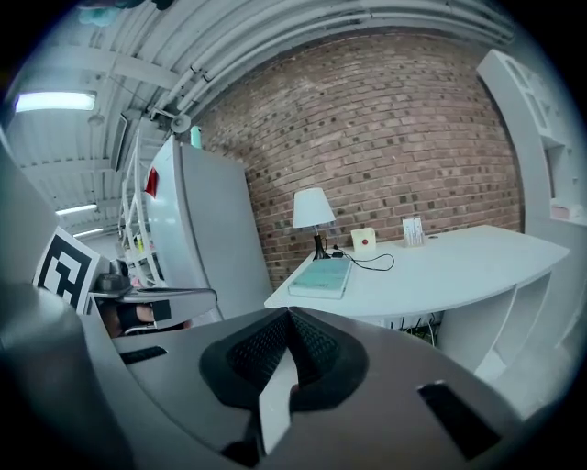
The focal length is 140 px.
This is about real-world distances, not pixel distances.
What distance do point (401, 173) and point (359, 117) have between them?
41.9 centimetres

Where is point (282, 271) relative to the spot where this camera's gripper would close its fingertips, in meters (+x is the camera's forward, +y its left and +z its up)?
(0.929, 0.077, -0.209)

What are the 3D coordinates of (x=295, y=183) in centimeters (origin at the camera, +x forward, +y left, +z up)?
(86.0, -1.2, 34.6)

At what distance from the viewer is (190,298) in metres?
0.124

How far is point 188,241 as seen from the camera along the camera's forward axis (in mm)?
493

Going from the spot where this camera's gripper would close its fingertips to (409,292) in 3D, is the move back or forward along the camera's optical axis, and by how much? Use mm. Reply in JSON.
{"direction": "forward", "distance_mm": 169}

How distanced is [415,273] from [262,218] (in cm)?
93.3

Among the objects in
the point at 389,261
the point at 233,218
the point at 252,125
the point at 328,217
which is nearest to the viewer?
the point at 389,261

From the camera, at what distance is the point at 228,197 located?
75.3cm

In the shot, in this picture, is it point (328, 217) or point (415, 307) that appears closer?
point (415, 307)

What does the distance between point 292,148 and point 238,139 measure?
19.90 inches

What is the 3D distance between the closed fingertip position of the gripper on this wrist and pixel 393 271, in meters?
0.451

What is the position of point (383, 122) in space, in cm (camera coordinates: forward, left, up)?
(58.5, -52.1, 66.4)

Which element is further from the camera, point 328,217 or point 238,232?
point 238,232

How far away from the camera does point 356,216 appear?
0.765 m

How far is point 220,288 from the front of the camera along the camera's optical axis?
60.2 cm

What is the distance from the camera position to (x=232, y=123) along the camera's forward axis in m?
0.935

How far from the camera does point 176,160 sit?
0.453 metres

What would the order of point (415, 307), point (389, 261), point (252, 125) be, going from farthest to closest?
point (252, 125)
point (389, 261)
point (415, 307)

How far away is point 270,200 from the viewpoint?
0.953m

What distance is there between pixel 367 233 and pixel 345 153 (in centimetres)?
47.9

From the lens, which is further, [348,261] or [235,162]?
[235,162]

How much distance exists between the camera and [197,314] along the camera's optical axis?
0.420ft

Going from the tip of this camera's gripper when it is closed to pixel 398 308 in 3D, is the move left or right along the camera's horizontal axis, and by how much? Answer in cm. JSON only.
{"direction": "right", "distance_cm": 23.4}

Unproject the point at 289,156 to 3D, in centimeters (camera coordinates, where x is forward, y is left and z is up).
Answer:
(83.6, 3.0, 52.8)

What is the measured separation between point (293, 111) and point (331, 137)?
1.127ft

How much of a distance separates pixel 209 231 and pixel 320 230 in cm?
62.7
